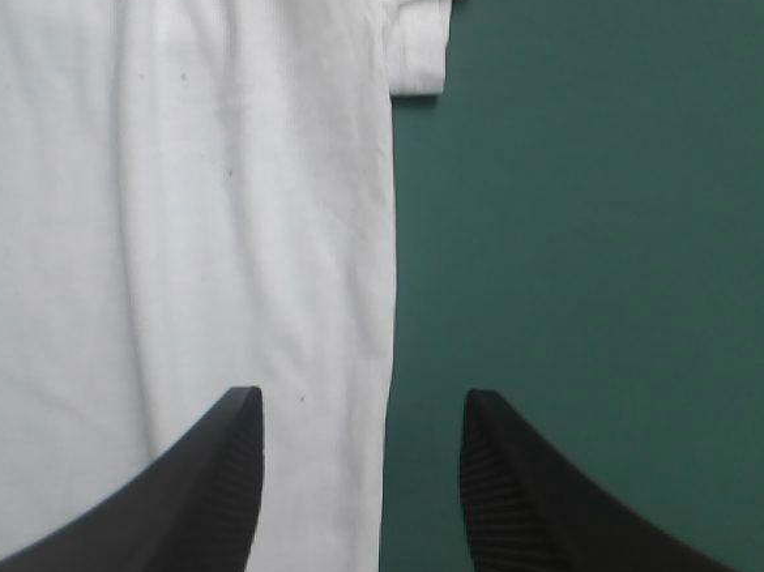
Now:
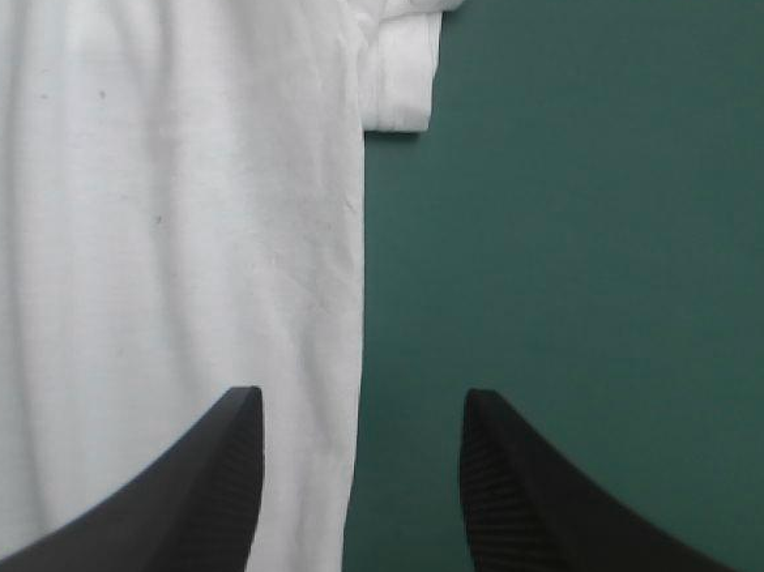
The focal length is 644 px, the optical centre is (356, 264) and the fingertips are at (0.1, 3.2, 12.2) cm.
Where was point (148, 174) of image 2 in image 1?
[221, 136]
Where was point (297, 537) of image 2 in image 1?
[346, 426]
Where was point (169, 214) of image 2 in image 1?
[238, 168]
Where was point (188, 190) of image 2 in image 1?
[253, 148]
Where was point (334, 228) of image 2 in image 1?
[369, 172]
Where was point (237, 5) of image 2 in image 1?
out of view
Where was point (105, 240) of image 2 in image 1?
[189, 190]
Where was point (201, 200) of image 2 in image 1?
[263, 156]
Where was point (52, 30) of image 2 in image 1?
[145, 29]
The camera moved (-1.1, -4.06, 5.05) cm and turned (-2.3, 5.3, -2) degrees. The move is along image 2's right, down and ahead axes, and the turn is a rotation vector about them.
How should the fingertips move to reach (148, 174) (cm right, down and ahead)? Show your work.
In image 1: (221, 136)
Lens distortion: small
With the camera's turn undone = (221, 136) rotated by (2.3, -5.3, 2) degrees = (161, 100)
Disparity in y = 100 - 174 = -74 px
Pixels from centre = 100 - 264 = -164 px
Depth = (focal length × move down - pixels from centre × move ahead) / disparity = (644 × (-4.06) - (-164) × 5.05) / (-74) = (-2614.64 - (-828.2)) / (-74) = -1786.44 / (-74) = 24.1 cm
Right of the camera = (x - centre x) × depth / focal length = (148 - 356) × 24.1 / 644 = -7.8 cm
Down from the camera = (y - centre y) × depth / focal length = (174 - 264) × 24.1 / 644 = -3.4 cm
From the fingertips = (right, down, depth) - fingertips = (-7.8, -3.4, 24.1) - (0.1, 3.2, 12.2) = (-7.9, -6.6, 11.9) cm
Between the fingers? no
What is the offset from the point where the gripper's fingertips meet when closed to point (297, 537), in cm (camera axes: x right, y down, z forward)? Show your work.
In image 1: (346, 426)
Lens distortion: small
With the camera's turn undone = (346, 426) rotated by (2.3, -5.3, 2) degrees = (281, 398)
Disparity in y = 398 - 537 = -139 px
Pixels from centre = 398 - 264 = 134 px
Depth = (focal length × move down - pixels from centre × move ahead) / disparity = (644 × (-4.06) - 134 × 5.05) / (-139) = (-2614.64 - 676.7) / (-139) = -3291.34 / (-139) = 23.7 cm
Right of the camera = (x - centre x) × depth / focal length = (297 - 356) × 23.7 / 644 = -2.2 cm
Down from the camera = (y - centre y) × depth / focal length = (537 - 264) × 23.7 / 644 = 10.0 cm
From the fingertips = (right, down, depth) - fingertips = (-2.2, 10.0, 23.7) - (0.1, 3.2, 12.2) = (-2.3, 6.8, 11.5) cm
Between the fingers? no
